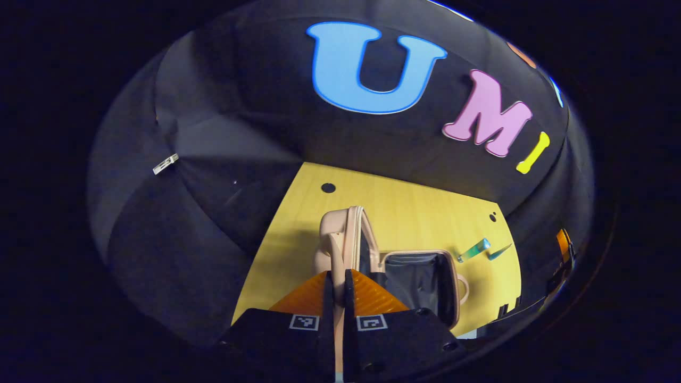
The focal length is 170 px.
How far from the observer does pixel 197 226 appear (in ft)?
1.341

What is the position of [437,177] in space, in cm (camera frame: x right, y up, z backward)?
(40.8, 7.6, -63.3)

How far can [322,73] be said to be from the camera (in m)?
0.336

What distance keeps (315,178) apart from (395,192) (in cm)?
33.5

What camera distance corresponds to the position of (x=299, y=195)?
0.619 metres

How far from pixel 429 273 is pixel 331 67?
72.7cm

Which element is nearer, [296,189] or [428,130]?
[428,130]

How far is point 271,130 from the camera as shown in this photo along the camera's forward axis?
0.541 metres

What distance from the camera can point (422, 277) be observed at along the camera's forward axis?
422 mm

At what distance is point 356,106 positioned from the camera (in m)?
0.421

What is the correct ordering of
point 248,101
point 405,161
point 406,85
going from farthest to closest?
1. point 405,161
2. point 248,101
3. point 406,85

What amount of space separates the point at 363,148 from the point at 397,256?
42.0 centimetres

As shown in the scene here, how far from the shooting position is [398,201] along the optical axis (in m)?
0.647

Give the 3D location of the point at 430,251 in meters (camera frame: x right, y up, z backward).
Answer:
(0.270, -0.196, -0.434)

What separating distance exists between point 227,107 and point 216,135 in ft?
0.396

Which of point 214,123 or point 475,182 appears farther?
point 475,182

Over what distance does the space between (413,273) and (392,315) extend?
47.1 cm

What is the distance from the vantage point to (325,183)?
0.677 m

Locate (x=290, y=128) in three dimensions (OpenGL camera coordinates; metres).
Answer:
(-0.170, 0.256, -0.531)

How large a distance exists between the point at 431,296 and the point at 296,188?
64.4cm

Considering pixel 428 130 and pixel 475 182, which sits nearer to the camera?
pixel 428 130

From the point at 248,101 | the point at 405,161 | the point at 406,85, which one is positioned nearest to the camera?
the point at 406,85

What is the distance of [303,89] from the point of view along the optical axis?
38.8 centimetres
